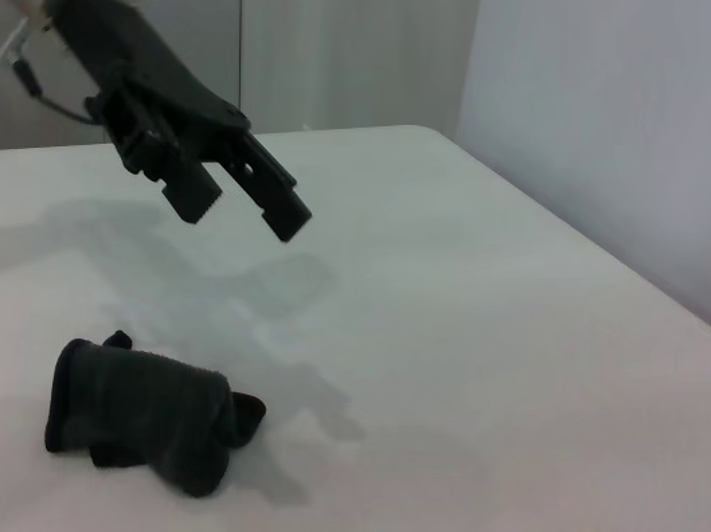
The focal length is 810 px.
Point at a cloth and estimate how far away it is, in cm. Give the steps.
Position in the image: (127, 405)
Edge pixels: (54, 382), (248, 442)
Size in pixels = sqrt((248 - 54)^2 + (442 - 382)^2) = 203 px
Actual size ≈ 10.4 cm
Depth = focal length * actual size / size in pixels = 810 * 10.4 / 203 = 41.5 cm
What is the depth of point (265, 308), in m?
0.54
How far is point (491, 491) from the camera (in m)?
0.41
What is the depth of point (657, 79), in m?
0.64
